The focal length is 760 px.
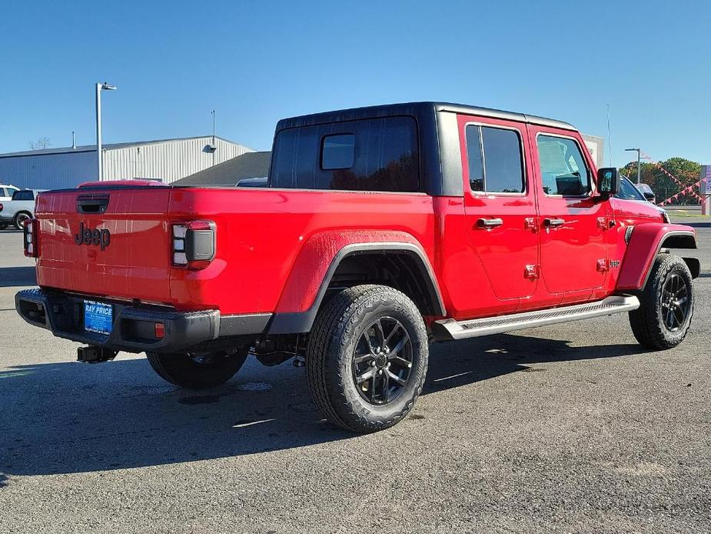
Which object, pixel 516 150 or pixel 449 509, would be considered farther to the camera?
pixel 516 150

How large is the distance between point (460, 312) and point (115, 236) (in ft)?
7.42

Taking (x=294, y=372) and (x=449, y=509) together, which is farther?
(x=294, y=372)

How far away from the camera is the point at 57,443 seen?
14.1 ft

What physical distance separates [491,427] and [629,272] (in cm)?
264

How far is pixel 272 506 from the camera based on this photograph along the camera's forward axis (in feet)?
11.1

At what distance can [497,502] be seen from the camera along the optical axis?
339 cm

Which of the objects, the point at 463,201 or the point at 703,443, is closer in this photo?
the point at 703,443

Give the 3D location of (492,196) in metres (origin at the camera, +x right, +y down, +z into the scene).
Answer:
(0.94, -0.48, 5.24)

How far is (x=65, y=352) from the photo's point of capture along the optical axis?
692 cm

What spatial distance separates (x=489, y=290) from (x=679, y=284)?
2.78m

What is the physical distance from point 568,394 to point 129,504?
3.18 metres

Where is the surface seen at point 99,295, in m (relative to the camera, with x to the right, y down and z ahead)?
(-1.48, 0.16, 4.39)

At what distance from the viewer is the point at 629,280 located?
6504 millimetres

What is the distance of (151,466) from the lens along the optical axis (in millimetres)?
3922

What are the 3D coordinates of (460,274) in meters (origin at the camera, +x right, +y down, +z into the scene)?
(0.69, 0.05, 4.98)

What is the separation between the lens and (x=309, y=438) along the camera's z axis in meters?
4.39

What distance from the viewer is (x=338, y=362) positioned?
4227mm

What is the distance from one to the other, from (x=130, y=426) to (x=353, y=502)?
184cm

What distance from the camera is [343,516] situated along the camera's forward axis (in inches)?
128

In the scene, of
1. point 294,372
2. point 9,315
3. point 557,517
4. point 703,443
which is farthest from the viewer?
point 9,315

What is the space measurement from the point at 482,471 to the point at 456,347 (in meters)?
3.46

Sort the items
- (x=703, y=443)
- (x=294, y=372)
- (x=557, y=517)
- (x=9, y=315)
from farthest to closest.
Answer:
1. (x=9, y=315)
2. (x=294, y=372)
3. (x=703, y=443)
4. (x=557, y=517)
